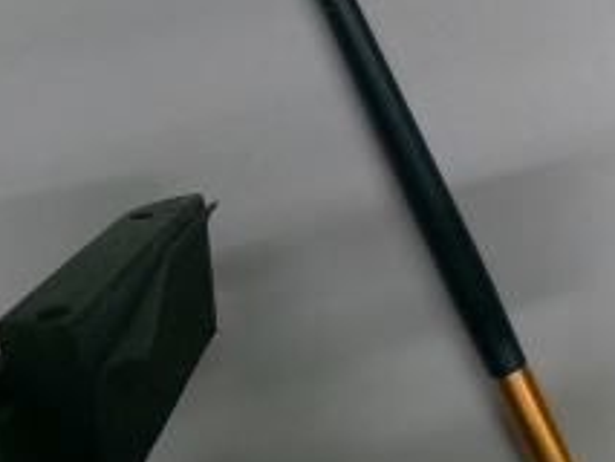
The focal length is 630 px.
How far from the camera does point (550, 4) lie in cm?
11.5

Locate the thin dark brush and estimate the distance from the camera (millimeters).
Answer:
(405, 157), 114 millimeters

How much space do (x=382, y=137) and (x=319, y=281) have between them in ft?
0.095

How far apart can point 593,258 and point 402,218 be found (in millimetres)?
39

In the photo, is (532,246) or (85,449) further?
(532,246)

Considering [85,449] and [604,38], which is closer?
[85,449]

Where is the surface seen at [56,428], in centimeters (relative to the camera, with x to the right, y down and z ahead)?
(-2.4, 1.9, 6.7)

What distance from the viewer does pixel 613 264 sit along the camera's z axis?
11.7cm

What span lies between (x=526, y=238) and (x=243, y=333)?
0.056m

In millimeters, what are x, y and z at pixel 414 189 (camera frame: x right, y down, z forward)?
(20, -8, 115)

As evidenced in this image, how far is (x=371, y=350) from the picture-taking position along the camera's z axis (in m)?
0.116

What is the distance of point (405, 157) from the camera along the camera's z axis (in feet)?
0.374

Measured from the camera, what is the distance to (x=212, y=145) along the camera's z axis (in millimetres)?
115

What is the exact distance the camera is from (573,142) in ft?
0.380

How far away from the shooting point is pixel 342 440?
117mm

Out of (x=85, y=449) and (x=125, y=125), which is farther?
(x=125, y=125)

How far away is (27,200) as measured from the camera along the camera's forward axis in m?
0.114

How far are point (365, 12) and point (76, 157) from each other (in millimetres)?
57
